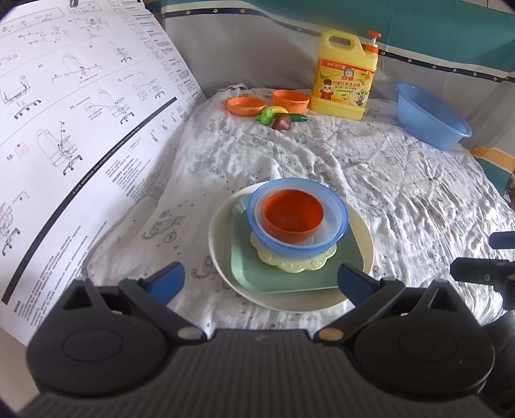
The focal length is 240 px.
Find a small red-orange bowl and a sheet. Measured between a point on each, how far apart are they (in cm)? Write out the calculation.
Small red-orange bowl: at (292, 215), depth ~ 26.3 cm
Sheet: at (430, 206), depth ~ 34.6 cm
Difference in the image plane ~ 26.6 cm
Depth difference = 34.6 - 26.3 = 8.3 cm
Total distance = sqrt(difference in the image plane**2 + depth difference**2) = sqrt(26.6**2 + 8.3**2) = 27.9 cm
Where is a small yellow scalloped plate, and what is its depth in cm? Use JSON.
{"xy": [290, 266], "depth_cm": 23.7}
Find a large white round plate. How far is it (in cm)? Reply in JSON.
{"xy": [310, 301], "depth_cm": 21.4}
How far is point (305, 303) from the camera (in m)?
0.21
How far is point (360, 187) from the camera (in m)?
0.37
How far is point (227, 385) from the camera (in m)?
0.04
